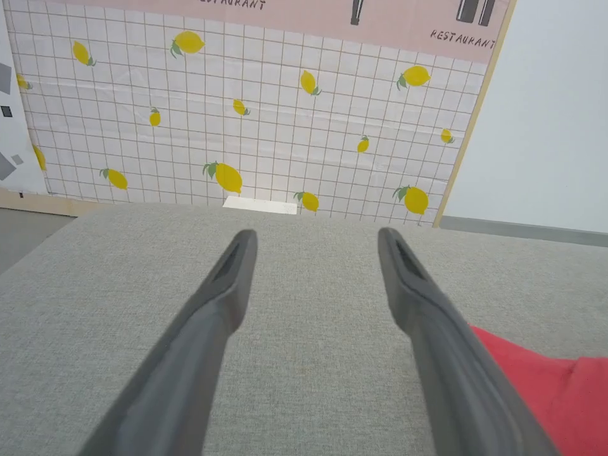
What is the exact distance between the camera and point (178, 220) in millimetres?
409

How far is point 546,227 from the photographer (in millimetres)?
1240

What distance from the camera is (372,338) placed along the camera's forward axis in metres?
0.259

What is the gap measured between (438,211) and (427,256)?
68.7 centimetres

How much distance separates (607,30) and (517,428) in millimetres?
1360

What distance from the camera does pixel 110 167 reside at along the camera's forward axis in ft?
3.026

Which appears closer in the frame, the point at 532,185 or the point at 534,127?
the point at 534,127

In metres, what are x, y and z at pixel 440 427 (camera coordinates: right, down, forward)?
(0.027, 0.040, 0.062)

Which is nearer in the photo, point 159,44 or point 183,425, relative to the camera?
point 183,425

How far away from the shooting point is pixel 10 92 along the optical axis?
0.797 m

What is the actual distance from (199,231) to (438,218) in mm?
860

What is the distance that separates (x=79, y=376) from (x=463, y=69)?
97.8cm

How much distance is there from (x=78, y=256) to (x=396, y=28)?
82.5 centimetres

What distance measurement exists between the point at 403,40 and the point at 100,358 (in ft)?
2.895

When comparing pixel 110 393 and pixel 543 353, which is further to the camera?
pixel 543 353

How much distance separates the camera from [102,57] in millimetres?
765

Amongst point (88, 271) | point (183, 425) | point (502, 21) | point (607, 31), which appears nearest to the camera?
point (183, 425)

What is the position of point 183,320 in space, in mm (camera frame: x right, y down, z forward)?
(-28, 21, 72)

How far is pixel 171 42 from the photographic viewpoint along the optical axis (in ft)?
2.466

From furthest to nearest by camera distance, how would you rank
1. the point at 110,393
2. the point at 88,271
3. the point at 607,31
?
1. the point at 607,31
2. the point at 88,271
3. the point at 110,393

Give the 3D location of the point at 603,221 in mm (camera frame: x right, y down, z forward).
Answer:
(1236, -26, 1224)

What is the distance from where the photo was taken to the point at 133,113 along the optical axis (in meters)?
0.840

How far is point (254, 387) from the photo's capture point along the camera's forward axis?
21.5 centimetres
